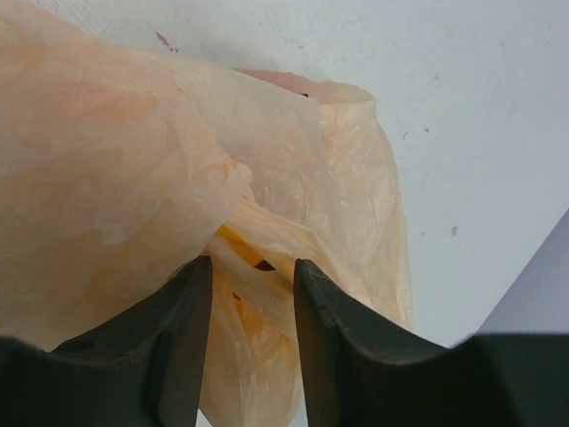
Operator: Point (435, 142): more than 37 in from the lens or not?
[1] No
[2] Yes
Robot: 1
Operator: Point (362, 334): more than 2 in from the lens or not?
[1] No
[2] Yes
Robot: 2
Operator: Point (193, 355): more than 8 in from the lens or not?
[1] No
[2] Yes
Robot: 1
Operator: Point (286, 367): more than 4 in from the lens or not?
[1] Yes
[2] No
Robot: 1
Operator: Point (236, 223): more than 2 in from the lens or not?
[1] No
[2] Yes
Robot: 2
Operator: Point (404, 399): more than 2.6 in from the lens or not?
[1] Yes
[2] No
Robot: 2
